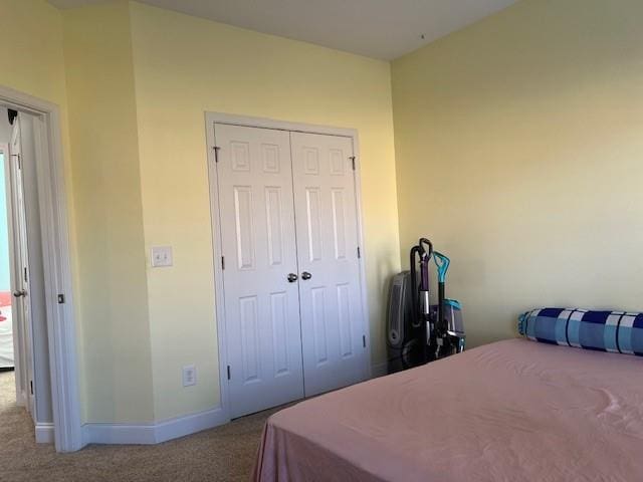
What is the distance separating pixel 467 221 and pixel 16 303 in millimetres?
3457

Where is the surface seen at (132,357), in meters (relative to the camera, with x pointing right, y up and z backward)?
(-1.17, -0.72, -2.86)

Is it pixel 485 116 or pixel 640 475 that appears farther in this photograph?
pixel 485 116

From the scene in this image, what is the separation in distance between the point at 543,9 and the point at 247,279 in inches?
102

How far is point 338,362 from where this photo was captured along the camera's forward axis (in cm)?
367

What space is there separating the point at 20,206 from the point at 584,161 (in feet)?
12.3

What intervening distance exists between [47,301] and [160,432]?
1.05m

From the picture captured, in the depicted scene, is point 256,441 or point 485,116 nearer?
point 256,441

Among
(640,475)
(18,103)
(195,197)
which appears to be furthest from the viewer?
(195,197)

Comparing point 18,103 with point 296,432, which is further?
point 18,103

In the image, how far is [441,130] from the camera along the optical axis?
3633 mm

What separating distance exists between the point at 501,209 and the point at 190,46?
93.3 inches

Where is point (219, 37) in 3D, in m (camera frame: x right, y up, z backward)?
(-0.69, 1.38, -3.16)

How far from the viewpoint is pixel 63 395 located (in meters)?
2.80

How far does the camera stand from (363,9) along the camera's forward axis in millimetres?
3076

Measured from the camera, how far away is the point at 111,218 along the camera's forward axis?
286cm

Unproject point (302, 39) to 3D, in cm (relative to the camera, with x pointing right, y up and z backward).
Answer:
(-14, 152, -350)

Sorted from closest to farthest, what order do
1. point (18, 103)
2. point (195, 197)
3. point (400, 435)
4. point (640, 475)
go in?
point (640, 475)
point (400, 435)
point (18, 103)
point (195, 197)

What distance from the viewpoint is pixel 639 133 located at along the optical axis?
101 inches

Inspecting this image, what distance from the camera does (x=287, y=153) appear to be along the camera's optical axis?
344cm

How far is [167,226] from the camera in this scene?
292cm

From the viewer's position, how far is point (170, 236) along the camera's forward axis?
115 inches

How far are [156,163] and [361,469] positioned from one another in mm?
2221
